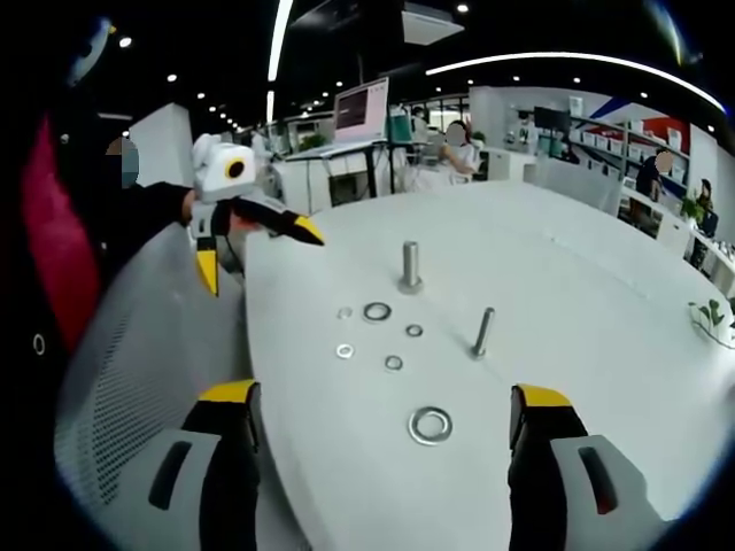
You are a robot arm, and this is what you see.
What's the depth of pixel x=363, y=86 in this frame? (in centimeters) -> 75.6 centimeters.
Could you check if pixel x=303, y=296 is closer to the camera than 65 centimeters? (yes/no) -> Yes.
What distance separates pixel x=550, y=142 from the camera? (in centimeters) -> 239.0 centimeters.
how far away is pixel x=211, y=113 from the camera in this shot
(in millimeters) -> 2938 millimeters.
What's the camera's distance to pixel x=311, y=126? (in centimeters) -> 388.4 centimeters.
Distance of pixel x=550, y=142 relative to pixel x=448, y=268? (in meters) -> 3.674 meters.
